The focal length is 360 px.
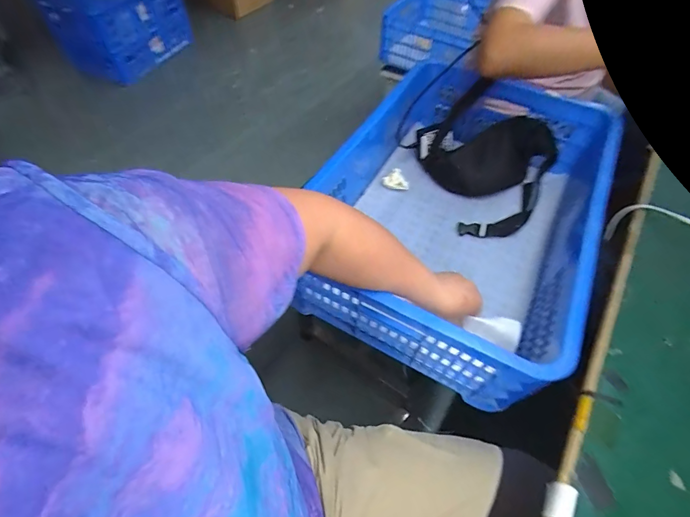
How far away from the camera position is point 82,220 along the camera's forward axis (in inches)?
5.51

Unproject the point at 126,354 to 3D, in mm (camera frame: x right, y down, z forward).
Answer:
(-88, 39, 145)

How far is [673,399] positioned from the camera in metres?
0.345

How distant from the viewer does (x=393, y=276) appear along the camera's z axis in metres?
0.424

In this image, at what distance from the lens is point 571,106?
0.758m

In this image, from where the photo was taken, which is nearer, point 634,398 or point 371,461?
point 634,398

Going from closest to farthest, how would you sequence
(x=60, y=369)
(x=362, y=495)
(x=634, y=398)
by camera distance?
1. (x=60, y=369)
2. (x=634, y=398)
3. (x=362, y=495)

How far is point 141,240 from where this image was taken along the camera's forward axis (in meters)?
0.153

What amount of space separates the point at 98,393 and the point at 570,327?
471mm

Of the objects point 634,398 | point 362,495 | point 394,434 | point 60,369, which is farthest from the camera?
point 394,434

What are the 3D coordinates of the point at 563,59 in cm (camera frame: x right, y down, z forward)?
(40.3, -36.5, 65.8)

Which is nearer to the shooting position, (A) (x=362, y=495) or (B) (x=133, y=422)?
(B) (x=133, y=422)

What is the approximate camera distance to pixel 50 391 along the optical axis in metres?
0.124

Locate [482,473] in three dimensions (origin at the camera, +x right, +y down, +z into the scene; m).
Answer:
(0.162, 0.253, 0.423)

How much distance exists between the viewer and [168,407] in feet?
0.526

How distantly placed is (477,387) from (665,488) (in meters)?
0.223

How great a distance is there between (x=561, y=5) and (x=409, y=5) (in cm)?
106.4

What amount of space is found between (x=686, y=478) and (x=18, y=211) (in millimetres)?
495

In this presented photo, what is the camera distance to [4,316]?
0.115 m

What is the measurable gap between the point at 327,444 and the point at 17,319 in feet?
1.389

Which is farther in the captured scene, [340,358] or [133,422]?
[340,358]

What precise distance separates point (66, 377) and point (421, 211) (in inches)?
27.62

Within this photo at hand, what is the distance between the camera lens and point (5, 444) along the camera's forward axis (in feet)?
0.375
